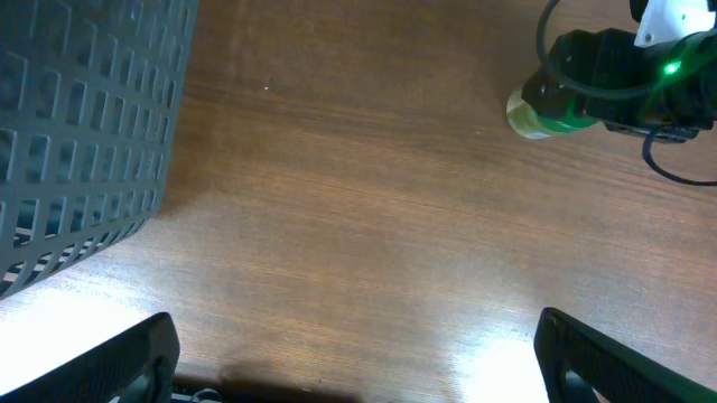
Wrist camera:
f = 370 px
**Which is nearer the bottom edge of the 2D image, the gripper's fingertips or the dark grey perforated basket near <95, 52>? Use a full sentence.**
The gripper's fingertips are closer to the bottom edge than the dark grey perforated basket near <95, 52>.

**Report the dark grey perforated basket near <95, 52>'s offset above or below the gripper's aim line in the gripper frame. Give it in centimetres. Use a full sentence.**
In the gripper's own frame, the vertical correction needed to align with the dark grey perforated basket near <95, 52> is 5.7 centimetres up.

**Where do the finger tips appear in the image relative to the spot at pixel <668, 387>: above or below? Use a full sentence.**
In the image, the finger tips are above the spot at pixel <668, 387>.

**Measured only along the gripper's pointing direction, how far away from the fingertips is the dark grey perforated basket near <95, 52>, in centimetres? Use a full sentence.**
In the gripper's forward direction, the gap from the tips to the dark grey perforated basket near <95, 52> measures 17.7 centimetres.

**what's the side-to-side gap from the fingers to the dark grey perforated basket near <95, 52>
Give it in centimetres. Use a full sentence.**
The side-to-side move that centers the gripper on the dark grey perforated basket near <95, 52> is 16.8 centimetres left.

